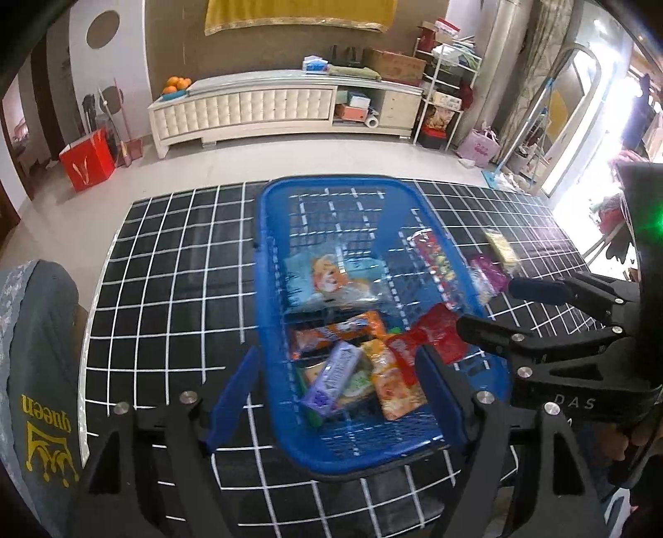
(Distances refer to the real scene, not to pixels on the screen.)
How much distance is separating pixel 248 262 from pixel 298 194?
0.441 ft

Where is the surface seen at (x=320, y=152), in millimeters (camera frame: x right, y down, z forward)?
(-89, -727, 1350)

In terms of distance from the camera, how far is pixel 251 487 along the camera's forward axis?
0.605 ft

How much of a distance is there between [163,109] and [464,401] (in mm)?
1715

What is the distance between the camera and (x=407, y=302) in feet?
0.959

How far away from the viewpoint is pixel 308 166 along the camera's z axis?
4.102 feet

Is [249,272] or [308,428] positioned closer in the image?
[308,428]

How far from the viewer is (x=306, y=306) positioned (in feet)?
0.839

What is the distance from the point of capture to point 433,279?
245 mm

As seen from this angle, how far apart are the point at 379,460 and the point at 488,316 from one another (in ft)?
1.012

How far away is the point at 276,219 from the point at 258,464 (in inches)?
10.43

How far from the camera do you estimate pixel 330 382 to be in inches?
9.19

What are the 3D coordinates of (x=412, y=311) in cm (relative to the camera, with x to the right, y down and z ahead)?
(8.9, 3.9, 28.4)

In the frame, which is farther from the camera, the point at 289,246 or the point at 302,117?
the point at 302,117

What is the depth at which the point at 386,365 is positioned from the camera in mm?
259

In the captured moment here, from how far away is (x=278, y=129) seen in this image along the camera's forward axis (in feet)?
4.434

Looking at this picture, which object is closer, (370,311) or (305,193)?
(305,193)
